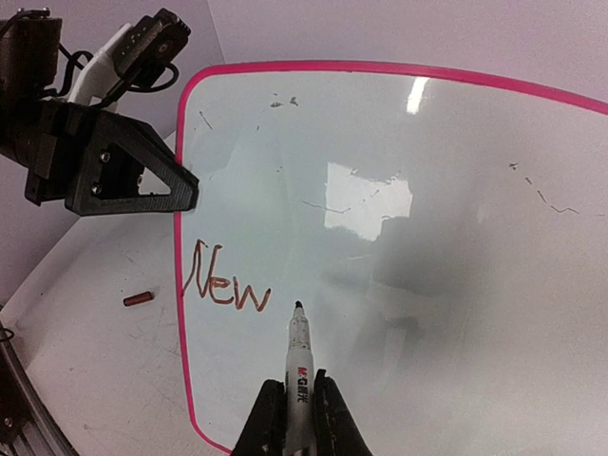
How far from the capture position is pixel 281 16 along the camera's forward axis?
23.36 inches

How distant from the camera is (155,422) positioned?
0.943ft

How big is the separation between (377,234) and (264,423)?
0.110 metres

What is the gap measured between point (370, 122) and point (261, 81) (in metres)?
0.062

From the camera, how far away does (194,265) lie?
204mm

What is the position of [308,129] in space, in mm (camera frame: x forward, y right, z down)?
(159, 5, -50)

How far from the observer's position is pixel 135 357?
342 millimetres

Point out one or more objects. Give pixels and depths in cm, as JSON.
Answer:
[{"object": "white marker", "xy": [299, 352], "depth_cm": 11.1}]

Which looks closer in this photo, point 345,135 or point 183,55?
point 345,135

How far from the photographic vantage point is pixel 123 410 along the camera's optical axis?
0.298m

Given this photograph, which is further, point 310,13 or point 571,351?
point 310,13

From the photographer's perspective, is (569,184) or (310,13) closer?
(569,184)

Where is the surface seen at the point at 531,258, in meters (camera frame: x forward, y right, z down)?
(0.129, 0.112, 0.014)

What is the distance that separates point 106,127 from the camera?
17.2 cm

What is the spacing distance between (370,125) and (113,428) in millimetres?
390

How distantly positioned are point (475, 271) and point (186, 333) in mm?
191

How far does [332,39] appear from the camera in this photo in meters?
0.578

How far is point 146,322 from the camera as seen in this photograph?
1.223ft
